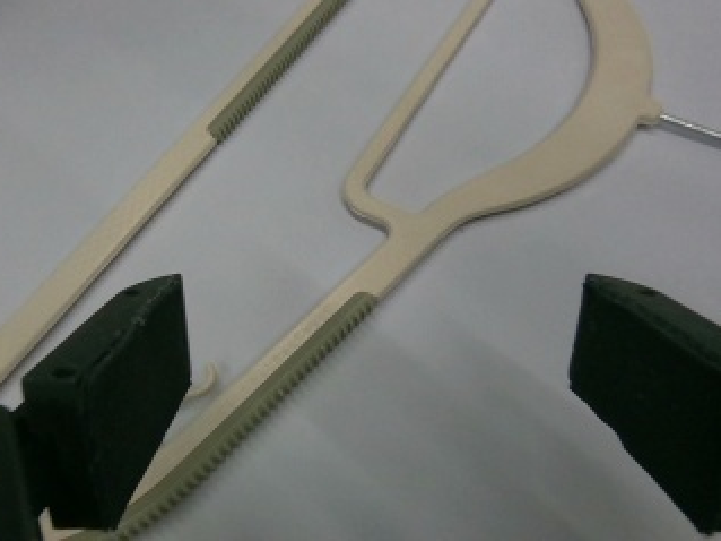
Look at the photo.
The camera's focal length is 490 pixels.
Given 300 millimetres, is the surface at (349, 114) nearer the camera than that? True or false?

true

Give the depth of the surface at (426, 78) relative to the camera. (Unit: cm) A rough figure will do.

17 centimetres

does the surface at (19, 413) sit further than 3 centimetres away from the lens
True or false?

true

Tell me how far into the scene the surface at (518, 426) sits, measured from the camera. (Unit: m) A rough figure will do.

0.12 metres

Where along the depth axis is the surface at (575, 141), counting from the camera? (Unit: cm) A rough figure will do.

16 centimetres

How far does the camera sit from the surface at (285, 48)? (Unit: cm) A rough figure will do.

18 centimetres

